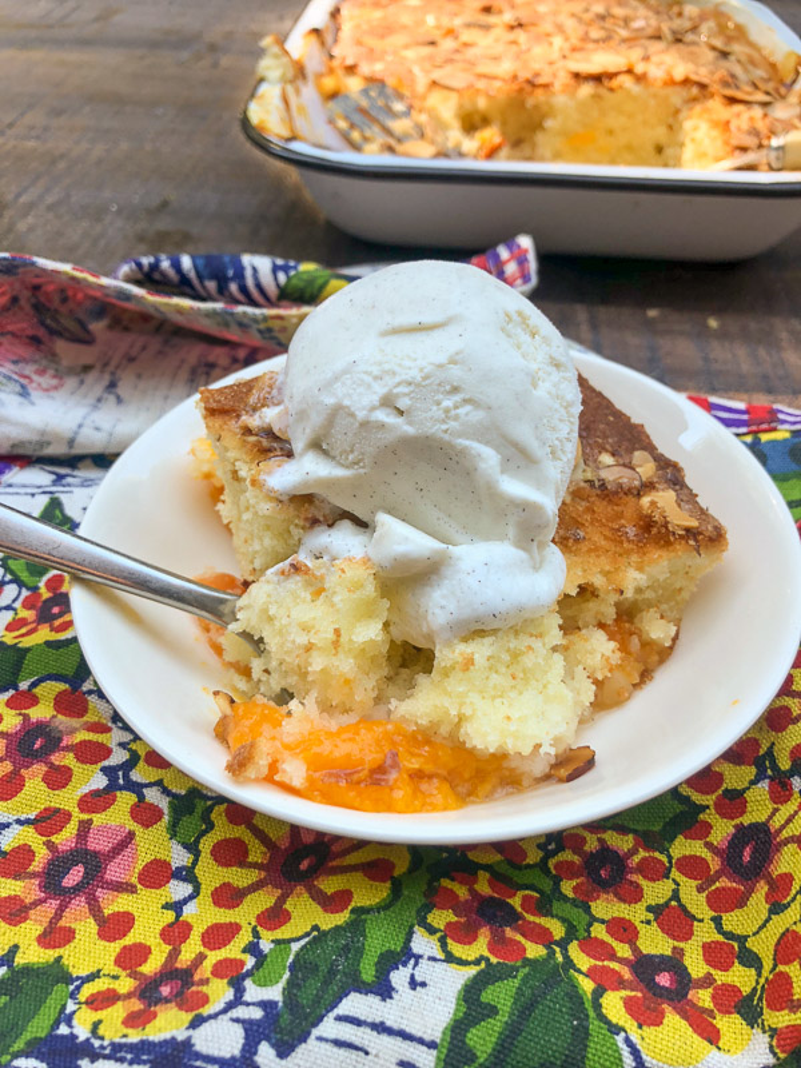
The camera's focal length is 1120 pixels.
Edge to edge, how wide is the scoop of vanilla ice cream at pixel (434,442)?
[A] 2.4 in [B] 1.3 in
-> A
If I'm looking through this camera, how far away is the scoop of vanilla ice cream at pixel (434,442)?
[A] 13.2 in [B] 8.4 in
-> B
